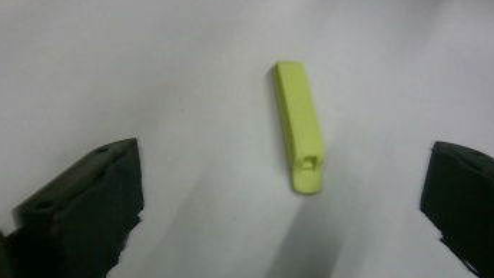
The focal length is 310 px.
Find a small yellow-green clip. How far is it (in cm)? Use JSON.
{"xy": [297, 106], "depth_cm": 13.8}
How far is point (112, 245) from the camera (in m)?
0.076
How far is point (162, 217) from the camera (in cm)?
11.9
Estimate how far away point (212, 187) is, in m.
0.127
